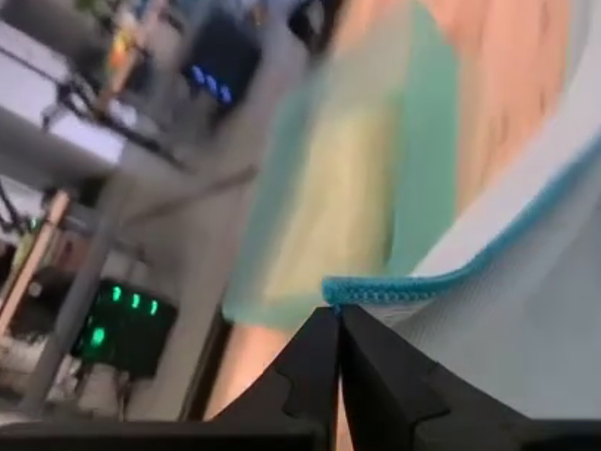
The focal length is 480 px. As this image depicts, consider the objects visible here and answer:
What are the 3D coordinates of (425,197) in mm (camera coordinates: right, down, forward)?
(94, -21, 363)

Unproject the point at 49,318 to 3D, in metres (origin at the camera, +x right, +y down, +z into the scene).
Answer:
(-1.495, 0.550, 2.763)

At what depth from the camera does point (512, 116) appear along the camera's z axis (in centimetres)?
33.5

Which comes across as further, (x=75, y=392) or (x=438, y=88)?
(x=75, y=392)

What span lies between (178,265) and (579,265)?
2963mm

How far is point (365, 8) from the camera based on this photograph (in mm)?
603

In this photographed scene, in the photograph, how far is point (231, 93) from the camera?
3352 millimetres

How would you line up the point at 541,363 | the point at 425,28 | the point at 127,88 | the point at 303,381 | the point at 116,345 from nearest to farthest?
the point at 303,381 → the point at 541,363 → the point at 425,28 → the point at 116,345 → the point at 127,88

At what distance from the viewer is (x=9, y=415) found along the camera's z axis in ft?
8.360

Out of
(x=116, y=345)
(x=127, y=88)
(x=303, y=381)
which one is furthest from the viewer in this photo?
(x=127, y=88)

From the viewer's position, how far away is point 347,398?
0.091 metres

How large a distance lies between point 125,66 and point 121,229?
108.9 centimetres

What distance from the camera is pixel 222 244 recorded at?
2678 millimetres

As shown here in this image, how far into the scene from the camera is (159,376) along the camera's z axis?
8.514 ft

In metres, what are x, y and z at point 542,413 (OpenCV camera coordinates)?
(0.119, 0.093, 0.231)

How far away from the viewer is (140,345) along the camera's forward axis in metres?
2.637

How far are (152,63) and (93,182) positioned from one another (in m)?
1.040

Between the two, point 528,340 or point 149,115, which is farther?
point 149,115

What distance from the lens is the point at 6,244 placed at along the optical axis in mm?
2885

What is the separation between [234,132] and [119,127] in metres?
0.887

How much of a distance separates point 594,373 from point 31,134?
12.826ft

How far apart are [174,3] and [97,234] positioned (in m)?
1.719
